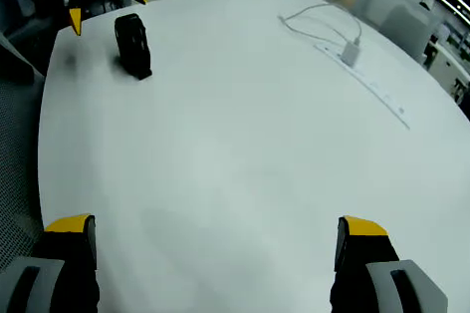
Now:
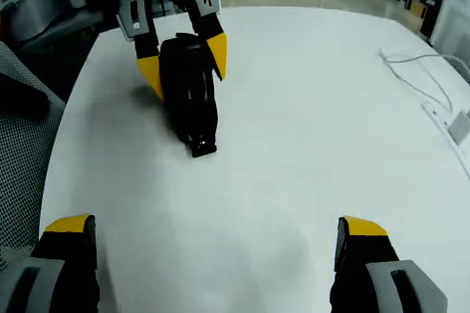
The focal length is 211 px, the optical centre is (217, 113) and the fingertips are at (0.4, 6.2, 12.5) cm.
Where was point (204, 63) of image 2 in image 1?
[141, 26]
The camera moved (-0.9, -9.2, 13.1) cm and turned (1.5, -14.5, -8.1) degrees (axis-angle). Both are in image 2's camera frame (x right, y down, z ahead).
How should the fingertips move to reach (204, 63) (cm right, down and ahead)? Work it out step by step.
Match in image 1: (141, 26)
Lens distortion: too large to triangulate
Estimated depth ~ 17.6 cm
Right of the camera = (x - centre x) * depth / focal length = (204 - 217) * 17.6 / 211 = -1.1 cm
Down from the camera = (y - centre y) * depth / focal length = (63 - 113) * 17.6 / 211 = -4.2 cm
From the fingertips = (right, down, depth) - fingertips = (-1.1, -4.2, 17.6) - (0.4, 6.2, 12.5) = (-1.5, -10.4, 5.1) cm
Would closing now pinch that exact spot? no
